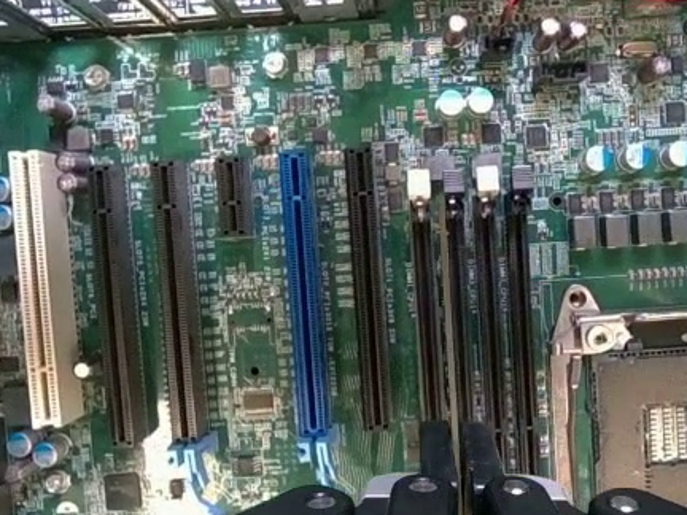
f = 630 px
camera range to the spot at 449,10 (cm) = 20
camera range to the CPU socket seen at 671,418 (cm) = 20
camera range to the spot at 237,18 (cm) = 21
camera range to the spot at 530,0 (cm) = 20
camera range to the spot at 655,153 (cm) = 20
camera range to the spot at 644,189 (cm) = 20
